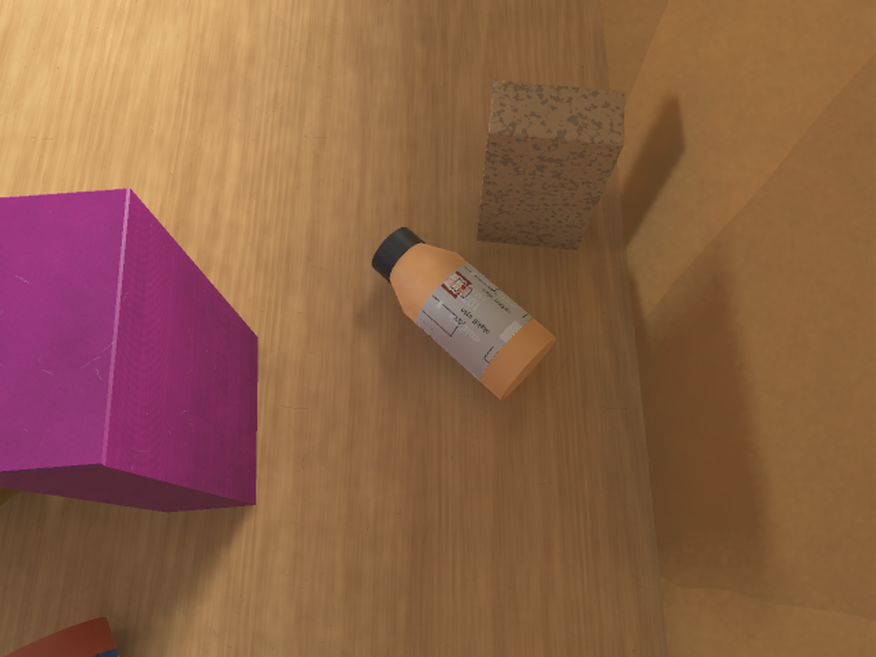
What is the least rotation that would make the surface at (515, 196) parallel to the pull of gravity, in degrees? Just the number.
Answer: 0
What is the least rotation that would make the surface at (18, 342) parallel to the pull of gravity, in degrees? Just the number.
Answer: 90
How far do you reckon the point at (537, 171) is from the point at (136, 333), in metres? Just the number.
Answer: 0.194
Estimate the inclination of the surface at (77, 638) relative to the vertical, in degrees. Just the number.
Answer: 33
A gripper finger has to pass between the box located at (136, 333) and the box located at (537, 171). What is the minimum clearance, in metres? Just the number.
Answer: 0.140
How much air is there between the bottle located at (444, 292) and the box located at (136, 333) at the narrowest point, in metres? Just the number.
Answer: 0.074
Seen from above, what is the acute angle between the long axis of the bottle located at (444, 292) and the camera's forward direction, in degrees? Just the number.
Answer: 45
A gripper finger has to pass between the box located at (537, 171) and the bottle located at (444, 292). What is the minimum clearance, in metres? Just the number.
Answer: 0.024
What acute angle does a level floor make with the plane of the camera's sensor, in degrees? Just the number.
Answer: 19
